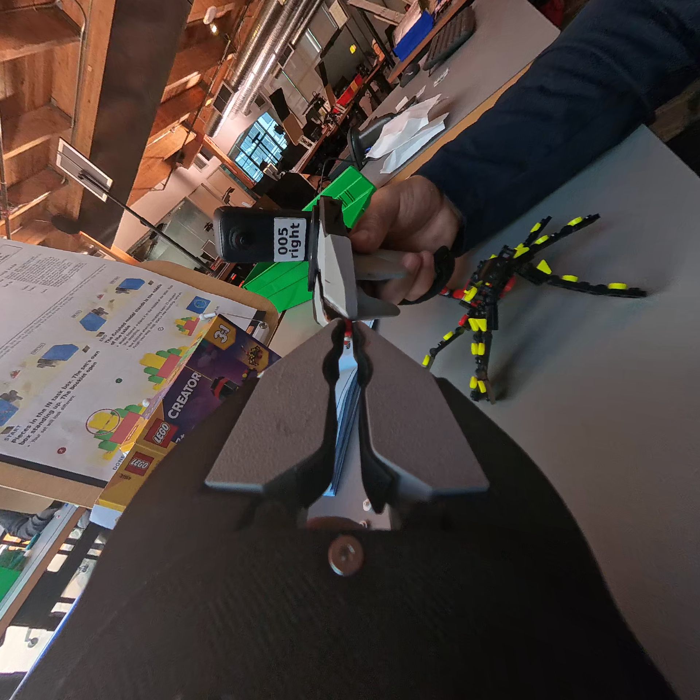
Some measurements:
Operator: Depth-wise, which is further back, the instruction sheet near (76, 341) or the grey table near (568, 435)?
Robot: the instruction sheet
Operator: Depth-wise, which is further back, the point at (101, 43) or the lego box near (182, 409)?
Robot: the point at (101, 43)
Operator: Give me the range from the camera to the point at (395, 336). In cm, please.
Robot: 31.5 cm
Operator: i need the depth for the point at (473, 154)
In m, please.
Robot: 0.255 m
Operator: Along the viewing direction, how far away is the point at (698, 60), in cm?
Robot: 21.4 cm
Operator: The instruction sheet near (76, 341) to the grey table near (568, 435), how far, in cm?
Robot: 50.6 cm
